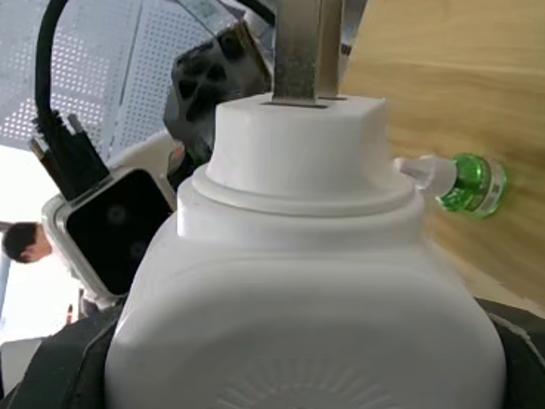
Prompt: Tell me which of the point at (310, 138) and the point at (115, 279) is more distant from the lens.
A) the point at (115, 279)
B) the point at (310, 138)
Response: A

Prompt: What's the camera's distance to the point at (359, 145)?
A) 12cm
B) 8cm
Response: B

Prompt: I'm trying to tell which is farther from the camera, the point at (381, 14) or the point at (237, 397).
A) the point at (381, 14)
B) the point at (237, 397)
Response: A

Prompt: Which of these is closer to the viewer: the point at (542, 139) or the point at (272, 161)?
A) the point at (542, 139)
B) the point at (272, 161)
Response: B

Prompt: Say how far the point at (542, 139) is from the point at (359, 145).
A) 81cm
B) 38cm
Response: B

